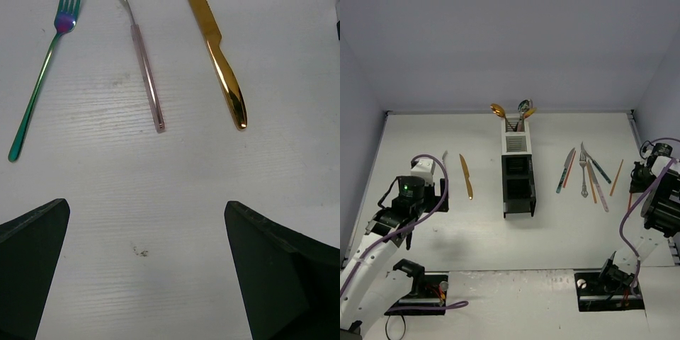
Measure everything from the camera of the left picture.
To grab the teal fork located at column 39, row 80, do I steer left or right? Easy: left.
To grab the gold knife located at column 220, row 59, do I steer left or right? Easy: right.
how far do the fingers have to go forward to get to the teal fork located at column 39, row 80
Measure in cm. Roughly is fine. Still 19 cm.
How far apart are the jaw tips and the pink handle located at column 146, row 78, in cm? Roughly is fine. The fingertips are 19 cm from the pink handle located at column 146, row 78.
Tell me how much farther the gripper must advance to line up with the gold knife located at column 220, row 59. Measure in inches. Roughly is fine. Still 8 in.
